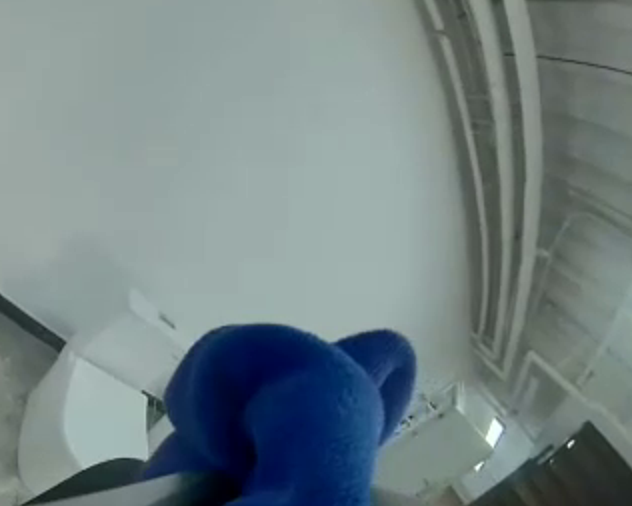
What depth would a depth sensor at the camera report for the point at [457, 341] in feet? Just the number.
9.3

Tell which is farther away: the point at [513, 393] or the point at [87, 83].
point at [513, 393]

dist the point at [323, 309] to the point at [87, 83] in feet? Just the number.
5.5

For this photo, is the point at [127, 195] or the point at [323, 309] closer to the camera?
point at [127, 195]

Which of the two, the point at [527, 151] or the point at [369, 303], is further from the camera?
point at [369, 303]

